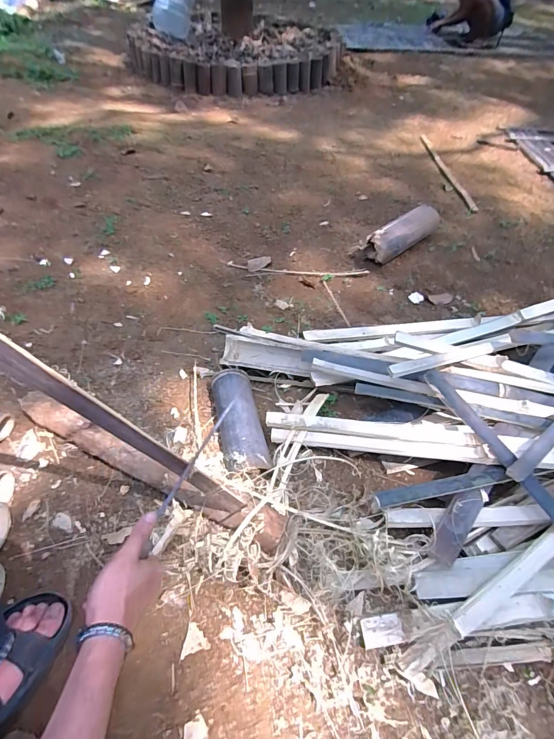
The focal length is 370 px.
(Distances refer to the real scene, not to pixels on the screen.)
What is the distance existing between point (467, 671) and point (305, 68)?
288.5 centimetres

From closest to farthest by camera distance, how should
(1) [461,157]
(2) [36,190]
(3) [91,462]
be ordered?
1. (3) [91,462]
2. (2) [36,190]
3. (1) [461,157]

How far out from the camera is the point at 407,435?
748 millimetres

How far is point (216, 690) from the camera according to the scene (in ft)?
1.732

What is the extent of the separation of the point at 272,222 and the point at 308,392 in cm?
79.5

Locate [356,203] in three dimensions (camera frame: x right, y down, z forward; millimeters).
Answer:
(321, -668, 1494)

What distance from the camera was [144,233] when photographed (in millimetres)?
1280

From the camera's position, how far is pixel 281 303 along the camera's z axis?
3.641 ft

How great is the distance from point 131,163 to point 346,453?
1534 millimetres

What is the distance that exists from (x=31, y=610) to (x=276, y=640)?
36.4 cm

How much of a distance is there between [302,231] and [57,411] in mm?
1011

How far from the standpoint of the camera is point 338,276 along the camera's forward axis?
1209 mm

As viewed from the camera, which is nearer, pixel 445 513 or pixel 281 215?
pixel 445 513

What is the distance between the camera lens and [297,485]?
730 millimetres

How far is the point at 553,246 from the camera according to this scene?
1376 millimetres

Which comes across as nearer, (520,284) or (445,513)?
(445,513)

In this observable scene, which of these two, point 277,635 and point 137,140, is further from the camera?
point 137,140

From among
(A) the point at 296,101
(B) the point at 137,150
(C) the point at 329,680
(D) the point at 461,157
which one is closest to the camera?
(C) the point at 329,680

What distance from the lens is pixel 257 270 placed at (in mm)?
1197

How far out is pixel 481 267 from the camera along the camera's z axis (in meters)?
1.270

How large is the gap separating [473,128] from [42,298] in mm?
2333

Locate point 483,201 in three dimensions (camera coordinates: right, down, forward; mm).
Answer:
(867, -702, 1553)

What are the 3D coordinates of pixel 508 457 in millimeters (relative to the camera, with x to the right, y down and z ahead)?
(425, 162, 680)
